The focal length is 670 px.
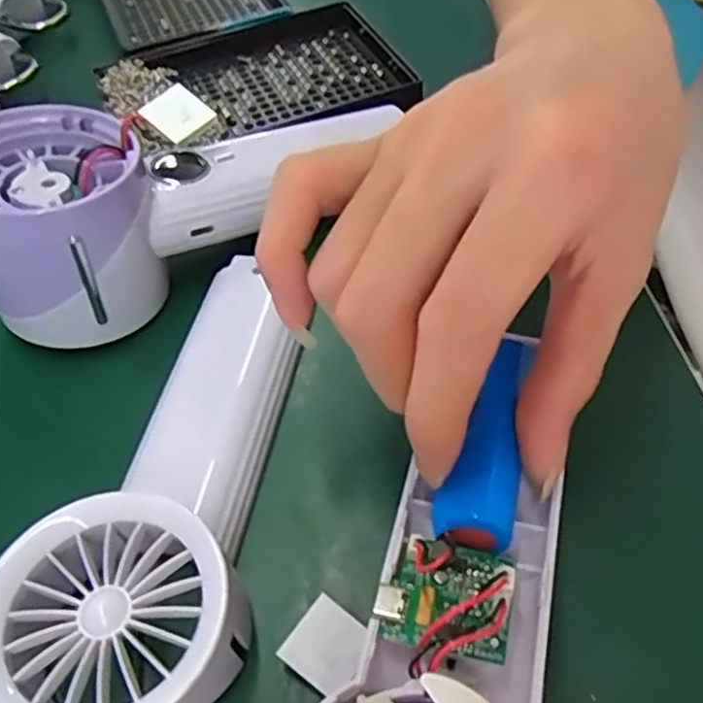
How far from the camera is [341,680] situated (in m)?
0.170

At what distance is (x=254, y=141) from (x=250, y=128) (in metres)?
0.048

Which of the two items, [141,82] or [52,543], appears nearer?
[52,543]

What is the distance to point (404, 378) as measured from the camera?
0.164 meters

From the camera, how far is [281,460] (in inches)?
8.76

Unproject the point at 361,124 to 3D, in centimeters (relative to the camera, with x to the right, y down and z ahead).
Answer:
(0.5, -9.7, 29.9)

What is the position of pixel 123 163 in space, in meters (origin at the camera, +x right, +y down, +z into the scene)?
(-0.077, -0.063, 0.239)

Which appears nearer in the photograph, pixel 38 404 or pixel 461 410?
pixel 461 410

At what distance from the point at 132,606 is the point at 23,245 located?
0.386 ft

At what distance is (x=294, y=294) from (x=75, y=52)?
1.061 ft

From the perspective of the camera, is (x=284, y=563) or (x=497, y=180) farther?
(x=284, y=563)

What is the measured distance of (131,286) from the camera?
0.246 metres

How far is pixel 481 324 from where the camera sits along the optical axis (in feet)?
0.484

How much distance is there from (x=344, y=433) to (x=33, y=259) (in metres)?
0.113

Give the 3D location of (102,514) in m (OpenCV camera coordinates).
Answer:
(-0.067, 0.044, 0.183)

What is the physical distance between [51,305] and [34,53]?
228 millimetres

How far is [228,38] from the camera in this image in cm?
36.0

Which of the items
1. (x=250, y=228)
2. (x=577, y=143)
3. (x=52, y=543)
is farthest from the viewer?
(x=250, y=228)

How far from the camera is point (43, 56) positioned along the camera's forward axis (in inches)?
15.66

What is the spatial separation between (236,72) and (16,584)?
0.270 meters

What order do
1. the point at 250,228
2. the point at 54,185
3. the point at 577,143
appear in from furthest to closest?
the point at 250,228
the point at 54,185
the point at 577,143

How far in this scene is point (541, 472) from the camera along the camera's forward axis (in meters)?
0.172

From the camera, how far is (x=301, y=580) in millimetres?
198
